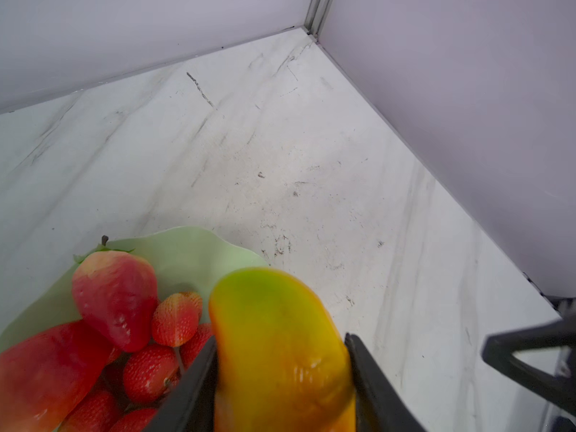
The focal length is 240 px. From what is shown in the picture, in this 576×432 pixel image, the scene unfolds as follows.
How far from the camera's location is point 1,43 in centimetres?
26.2

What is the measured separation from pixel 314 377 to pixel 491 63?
509 mm

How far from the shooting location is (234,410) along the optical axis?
0.221 ft

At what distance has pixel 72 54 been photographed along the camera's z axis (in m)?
0.312

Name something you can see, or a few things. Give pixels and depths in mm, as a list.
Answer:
- red-yellow oblong fruit (274, 337): 73 mm

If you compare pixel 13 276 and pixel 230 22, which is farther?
pixel 230 22

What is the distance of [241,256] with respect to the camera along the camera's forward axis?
24.0 cm

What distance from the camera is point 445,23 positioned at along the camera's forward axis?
39.5cm

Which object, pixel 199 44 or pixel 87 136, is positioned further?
pixel 199 44

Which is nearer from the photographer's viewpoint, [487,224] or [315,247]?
[315,247]

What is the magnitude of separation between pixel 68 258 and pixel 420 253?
0.454 m

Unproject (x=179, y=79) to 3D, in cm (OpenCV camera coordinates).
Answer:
(-16.8, -19.8, 37.0)

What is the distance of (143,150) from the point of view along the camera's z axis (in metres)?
0.314

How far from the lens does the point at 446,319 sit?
0.350m

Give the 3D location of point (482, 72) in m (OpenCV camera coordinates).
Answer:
(0.314, -0.216, 0.390)

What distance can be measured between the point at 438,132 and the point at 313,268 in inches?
14.88

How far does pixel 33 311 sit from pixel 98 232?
0.326 feet

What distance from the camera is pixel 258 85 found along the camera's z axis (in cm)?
41.3
